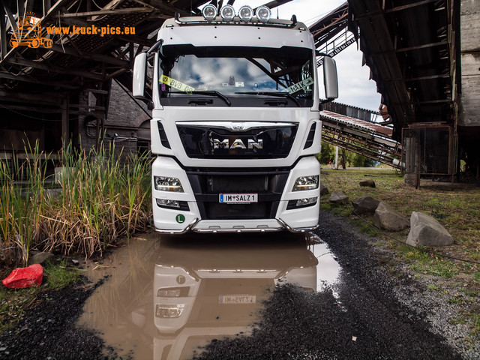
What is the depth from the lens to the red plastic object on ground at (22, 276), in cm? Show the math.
Opposite edges: (1, 281), (43, 275)
True size across the line of sight ≈ 39.4 cm
Apparent size = √((43 - 1)² + (281 - 275)²) = 42 px
Focal length ≈ 320 px
Distance from the camera = focal length × true size / apparent size = 320 × 39.4 / 42 = 300.2 cm
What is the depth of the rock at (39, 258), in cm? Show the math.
Opposite edges: (29, 264), (49, 252)
True size across the line of sight ≈ 25.8 cm
Apparent size = √((49 - 29)² + (264 - 252)²) = 23 px
Distance from the camera = focal length × true size / apparent size = 320 × 25.8 / 23 = 359.0 cm
